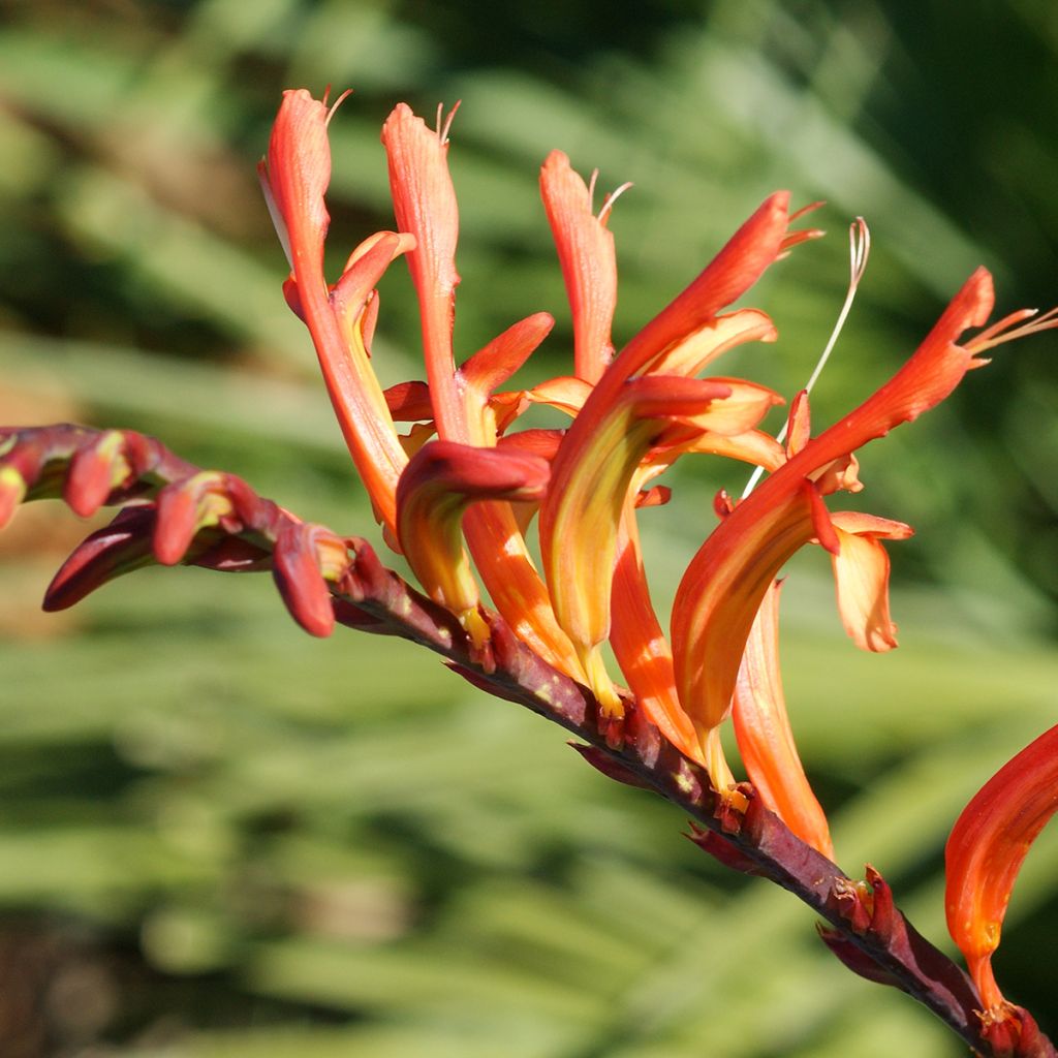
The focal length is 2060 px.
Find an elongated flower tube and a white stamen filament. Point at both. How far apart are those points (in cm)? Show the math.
Elongated flower tube: at (449, 387), depth ~ 17.4 cm
White stamen filament: at (843, 314), depth ~ 19.5 cm
Difference across the image ~ 3.7 cm
Depth difference = 19.5 - 17.4 = 2.1 cm
Straight-line distance = sqrt(difference across the image**2 + depth difference**2) = sqrt(3.7**2 + 2.1**2) = 4.3 cm
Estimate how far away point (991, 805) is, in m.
0.17
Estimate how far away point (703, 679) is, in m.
0.17
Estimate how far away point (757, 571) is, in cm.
16.6
